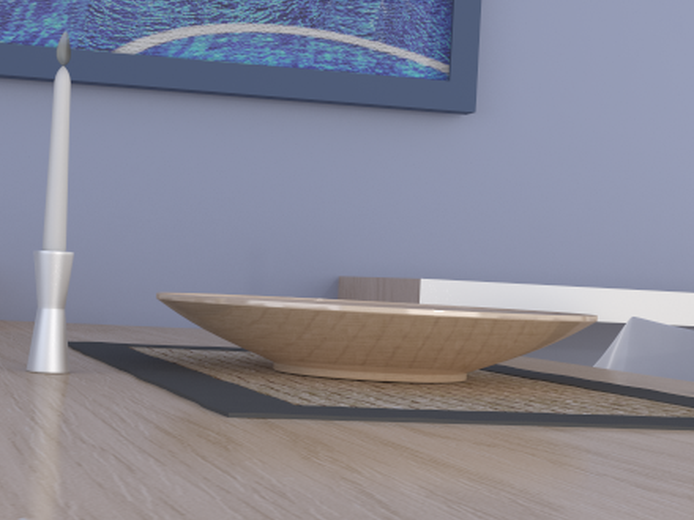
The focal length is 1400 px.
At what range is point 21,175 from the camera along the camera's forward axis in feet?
8.94

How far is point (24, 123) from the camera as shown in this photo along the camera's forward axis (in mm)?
2725

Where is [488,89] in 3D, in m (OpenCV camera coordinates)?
(0.30, -0.36, 3.04)

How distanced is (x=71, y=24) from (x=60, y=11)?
0.10 feet

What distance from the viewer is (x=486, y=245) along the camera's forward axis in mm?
3039

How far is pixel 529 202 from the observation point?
10.1 feet

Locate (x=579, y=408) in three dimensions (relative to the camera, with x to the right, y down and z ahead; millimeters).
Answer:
(209, 136, 1298)

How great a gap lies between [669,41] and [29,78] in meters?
1.41

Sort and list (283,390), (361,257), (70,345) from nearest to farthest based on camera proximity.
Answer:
(283,390) < (70,345) < (361,257)

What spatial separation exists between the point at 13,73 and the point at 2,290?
1.40ft

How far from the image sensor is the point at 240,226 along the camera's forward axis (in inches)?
113

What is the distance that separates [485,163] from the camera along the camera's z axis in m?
3.04

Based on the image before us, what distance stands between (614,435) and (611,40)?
2.17 metres

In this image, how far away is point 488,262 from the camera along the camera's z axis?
9.98 feet

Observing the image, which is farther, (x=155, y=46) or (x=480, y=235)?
(x=480, y=235)

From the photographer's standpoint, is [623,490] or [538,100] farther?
[538,100]

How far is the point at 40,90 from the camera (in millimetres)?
2735

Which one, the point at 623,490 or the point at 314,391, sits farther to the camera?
the point at 314,391

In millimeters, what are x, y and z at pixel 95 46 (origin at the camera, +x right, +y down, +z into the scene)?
(-490, -417, 2703)

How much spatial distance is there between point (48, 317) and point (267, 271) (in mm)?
1507

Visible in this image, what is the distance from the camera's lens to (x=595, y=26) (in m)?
3.12

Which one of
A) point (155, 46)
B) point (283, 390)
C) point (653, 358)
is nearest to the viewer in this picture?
point (283, 390)

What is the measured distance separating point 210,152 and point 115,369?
1397 mm
